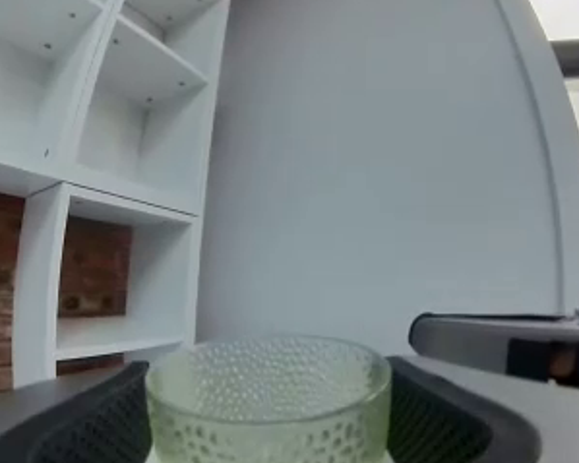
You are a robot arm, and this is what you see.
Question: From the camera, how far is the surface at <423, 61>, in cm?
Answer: Approx. 73.8 cm

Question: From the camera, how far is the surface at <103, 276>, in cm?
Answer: Approx. 65.9 cm

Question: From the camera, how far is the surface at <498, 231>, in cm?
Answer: Approx. 62.1 cm

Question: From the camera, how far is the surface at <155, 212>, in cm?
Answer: Approx. 51.4 cm

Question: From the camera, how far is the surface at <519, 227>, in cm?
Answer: Approx. 60.0 cm

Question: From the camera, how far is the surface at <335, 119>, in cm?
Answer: Approx. 84.0 cm

